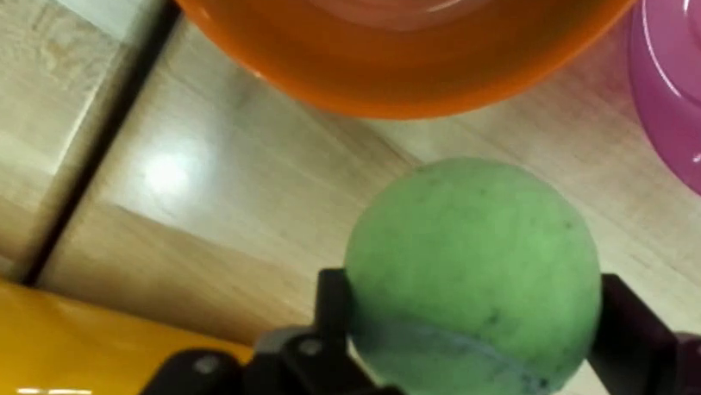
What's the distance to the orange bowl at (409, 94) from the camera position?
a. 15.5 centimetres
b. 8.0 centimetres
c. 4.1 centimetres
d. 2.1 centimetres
a. 15.5 centimetres

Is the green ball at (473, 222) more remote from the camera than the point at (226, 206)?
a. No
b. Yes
a. No

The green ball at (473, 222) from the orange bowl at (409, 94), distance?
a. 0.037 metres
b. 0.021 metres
a. 0.037 metres

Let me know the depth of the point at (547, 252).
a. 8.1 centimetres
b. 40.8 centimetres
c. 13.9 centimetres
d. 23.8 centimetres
c. 13.9 centimetres

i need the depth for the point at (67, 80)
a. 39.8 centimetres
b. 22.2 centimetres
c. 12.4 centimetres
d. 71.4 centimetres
b. 22.2 centimetres

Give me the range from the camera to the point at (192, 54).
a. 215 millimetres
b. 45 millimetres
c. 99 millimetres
a. 215 millimetres

